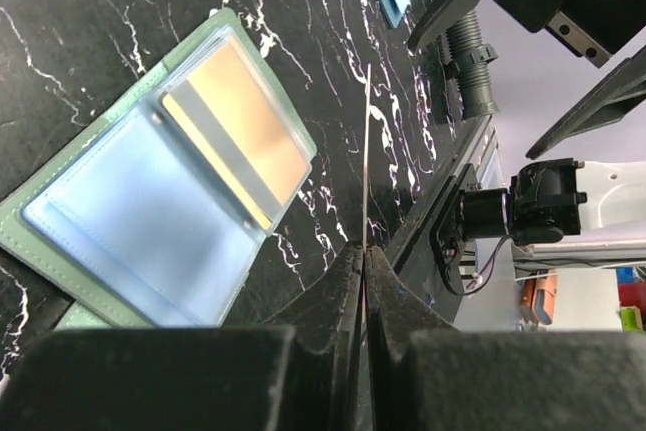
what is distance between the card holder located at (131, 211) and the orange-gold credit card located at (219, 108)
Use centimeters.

6.7 cm

